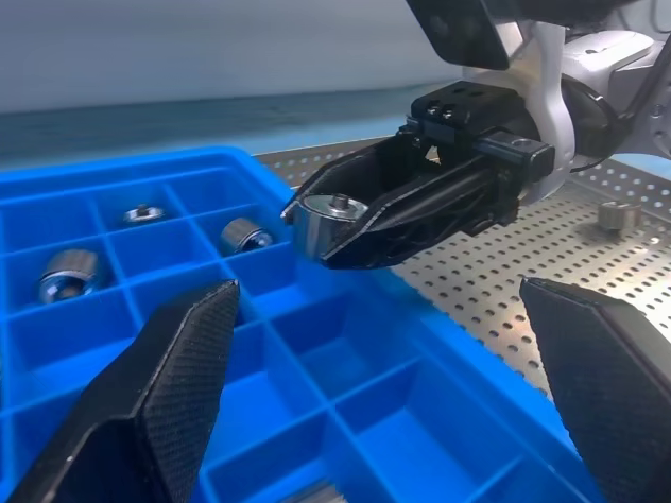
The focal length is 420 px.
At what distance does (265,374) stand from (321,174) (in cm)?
10.8

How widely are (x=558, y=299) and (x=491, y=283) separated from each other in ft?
0.819

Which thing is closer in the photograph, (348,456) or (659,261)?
(348,456)

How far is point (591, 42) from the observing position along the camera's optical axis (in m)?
0.208

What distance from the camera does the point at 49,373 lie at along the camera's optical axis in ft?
0.682

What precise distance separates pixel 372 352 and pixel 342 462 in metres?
0.067

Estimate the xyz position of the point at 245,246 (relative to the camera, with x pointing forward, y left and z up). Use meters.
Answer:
(0.287, 0.062, 0.003)

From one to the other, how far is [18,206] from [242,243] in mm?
144

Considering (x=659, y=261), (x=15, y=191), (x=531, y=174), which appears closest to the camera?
(x=531, y=174)

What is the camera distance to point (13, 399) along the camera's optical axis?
0.162 m

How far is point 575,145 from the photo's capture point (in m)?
0.204

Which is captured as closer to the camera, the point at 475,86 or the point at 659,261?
the point at 475,86

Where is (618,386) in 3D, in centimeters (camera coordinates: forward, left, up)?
(6.9, -4.7, -2.3)

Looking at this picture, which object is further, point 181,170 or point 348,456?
point 181,170

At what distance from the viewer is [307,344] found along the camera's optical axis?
0.233 m

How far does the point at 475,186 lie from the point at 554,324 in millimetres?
86

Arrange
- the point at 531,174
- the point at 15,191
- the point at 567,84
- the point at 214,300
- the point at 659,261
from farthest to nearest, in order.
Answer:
the point at 659,261, the point at 15,191, the point at 567,84, the point at 531,174, the point at 214,300

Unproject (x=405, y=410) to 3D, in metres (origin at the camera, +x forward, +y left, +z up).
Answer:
(0.208, -0.035, -0.080)

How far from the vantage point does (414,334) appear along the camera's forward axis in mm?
204

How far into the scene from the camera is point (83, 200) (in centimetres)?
28.4

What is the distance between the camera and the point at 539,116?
17.1 centimetres

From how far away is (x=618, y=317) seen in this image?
2.91 inches

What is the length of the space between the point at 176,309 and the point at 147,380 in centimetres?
2.0
